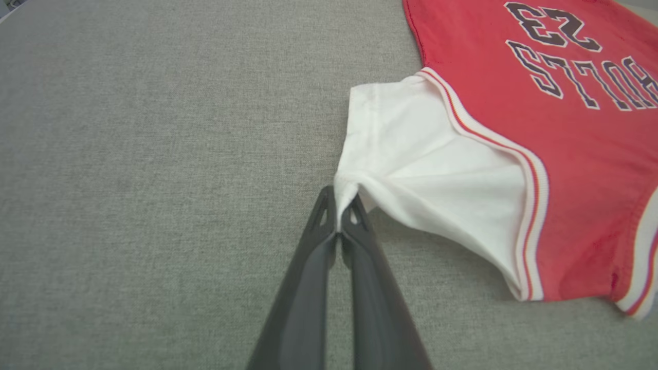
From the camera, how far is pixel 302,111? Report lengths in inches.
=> 6.4 in
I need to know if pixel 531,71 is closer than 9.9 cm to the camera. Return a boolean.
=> false
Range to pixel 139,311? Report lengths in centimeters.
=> 11.2 cm
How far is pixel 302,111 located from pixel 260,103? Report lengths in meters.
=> 0.028 m
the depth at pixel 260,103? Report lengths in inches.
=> 6.4 in
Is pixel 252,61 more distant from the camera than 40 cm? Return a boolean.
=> false
